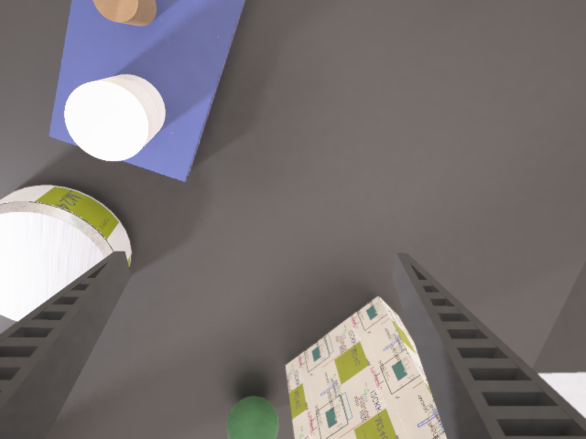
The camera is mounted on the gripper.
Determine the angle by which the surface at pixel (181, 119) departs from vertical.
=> approx. 90°
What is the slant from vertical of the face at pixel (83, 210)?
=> approx. 0°
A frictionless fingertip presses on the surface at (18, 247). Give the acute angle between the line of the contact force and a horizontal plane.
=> approx. 90°
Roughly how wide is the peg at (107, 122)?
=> approx. 3.3 cm
